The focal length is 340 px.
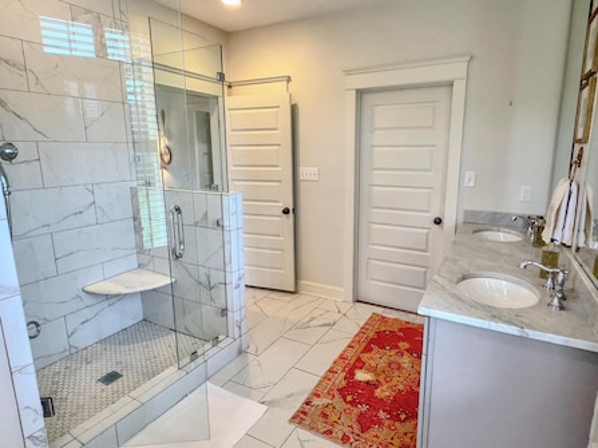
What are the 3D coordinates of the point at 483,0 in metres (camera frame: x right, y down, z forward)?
(1.34, -1.62, 2.29)

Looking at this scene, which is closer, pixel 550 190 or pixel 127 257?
pixel 550 190

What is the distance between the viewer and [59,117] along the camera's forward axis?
7.54ft

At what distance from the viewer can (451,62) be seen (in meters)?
2.44

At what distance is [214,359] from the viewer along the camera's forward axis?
2.34 metres

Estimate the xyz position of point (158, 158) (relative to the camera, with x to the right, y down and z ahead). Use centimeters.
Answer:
(-110, -53, 274)

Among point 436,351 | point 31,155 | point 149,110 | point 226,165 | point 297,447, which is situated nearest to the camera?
point 436,351

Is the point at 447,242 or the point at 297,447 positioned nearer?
the point at 297,447

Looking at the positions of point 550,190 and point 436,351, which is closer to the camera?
point 436,351

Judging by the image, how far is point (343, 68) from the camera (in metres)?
2.88

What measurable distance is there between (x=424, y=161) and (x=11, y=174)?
2861 millimetres

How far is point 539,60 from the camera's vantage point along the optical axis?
220 cm

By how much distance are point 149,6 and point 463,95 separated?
249 cm

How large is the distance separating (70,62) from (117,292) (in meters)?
1.58

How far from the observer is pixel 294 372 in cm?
229

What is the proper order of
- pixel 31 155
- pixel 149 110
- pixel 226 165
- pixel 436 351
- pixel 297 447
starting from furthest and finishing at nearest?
pixel 226 165
pixel 149 110
pixel 31 155
pixel 297 447
pixel 436 351

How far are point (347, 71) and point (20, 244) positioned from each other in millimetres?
2646

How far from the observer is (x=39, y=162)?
2.22m

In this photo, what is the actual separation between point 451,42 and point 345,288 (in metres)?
2.29

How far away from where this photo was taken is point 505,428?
121 centimetres

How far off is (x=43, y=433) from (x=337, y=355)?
1.65 m

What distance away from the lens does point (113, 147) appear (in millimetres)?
2559

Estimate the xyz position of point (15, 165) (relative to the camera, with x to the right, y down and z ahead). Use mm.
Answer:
(-1683, -358, 2131)
